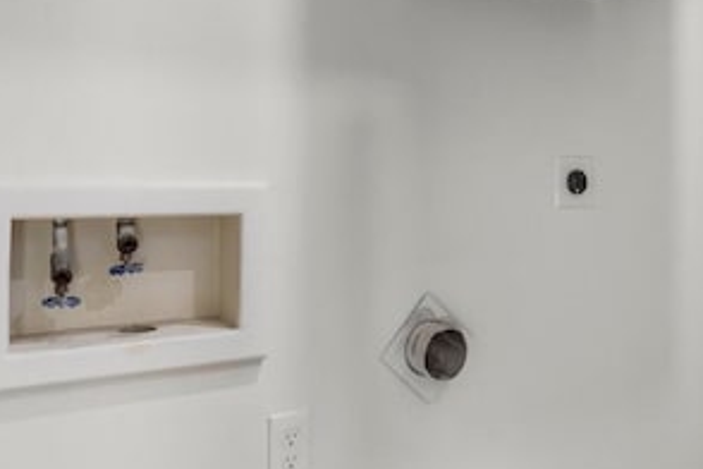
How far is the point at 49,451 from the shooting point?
989 millimetres

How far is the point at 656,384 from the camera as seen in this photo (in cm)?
164

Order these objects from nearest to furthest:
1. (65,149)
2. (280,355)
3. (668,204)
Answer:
(65,149) → (280,355) → (668,204)

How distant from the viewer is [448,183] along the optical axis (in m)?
1.32

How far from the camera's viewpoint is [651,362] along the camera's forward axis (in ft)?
5.35

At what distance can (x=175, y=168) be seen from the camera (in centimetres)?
105

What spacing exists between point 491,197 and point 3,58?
848mm

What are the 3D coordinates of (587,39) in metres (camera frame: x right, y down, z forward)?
(0.49, -0.40, 1.49)

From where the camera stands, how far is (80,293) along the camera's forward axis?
1020mm

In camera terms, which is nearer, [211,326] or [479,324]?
[211,326]

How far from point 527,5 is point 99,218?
2.92ft

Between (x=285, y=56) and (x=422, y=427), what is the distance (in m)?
0.68

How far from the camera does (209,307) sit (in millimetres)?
1133

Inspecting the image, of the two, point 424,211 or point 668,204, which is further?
point 668,204

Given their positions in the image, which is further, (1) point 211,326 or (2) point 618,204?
(2) point 618,204

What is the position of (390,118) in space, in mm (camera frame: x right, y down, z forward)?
(68, -200, 1246)

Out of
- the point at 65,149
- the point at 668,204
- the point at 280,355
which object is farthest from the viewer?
the point at 668,204

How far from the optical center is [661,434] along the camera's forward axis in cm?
166

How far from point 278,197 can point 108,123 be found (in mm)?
277

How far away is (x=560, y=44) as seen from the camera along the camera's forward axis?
145 centimetres

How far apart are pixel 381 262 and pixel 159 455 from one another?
0.46 meters

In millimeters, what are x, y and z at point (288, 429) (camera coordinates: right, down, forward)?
(-98, 300, 1163)

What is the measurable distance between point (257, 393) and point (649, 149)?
102 centimetres
